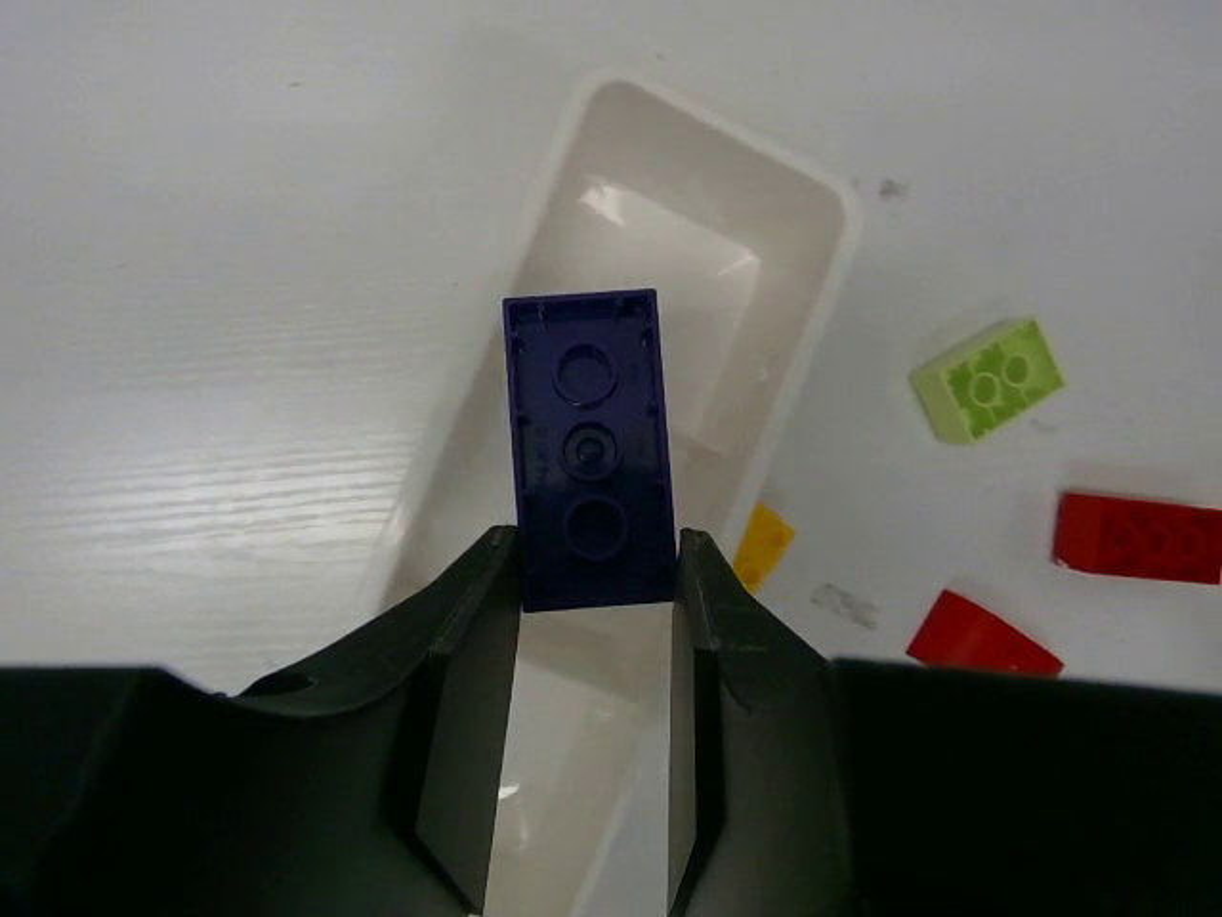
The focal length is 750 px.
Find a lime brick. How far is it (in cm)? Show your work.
Position in the image: (999, 373)
Opposite edges: (929, 414), (1047, 347)
Size in the image = √((1047 - 929)² + (414 - 347)²) = 136 px
Actual size ≈ 5.1 cm
Depth = focal length · actual size / size in the image = 750 · 5.1 / 136 = 28.1 cm
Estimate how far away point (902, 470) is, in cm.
30.5
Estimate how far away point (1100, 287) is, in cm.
31.7
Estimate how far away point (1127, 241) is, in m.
0.318
